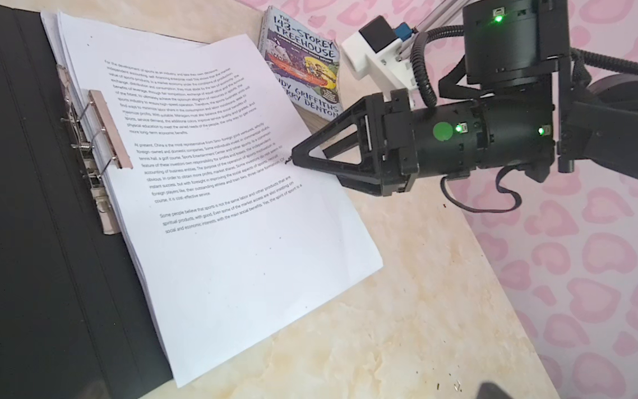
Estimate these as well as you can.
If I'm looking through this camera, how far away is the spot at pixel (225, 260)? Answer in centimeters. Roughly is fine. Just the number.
32
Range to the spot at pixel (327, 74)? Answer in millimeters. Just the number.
568
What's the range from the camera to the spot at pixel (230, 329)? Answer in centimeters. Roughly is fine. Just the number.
29
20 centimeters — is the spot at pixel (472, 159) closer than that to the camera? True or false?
False
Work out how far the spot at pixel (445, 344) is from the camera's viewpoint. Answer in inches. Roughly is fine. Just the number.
20
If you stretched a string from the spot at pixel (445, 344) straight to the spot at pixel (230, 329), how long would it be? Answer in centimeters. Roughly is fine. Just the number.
32
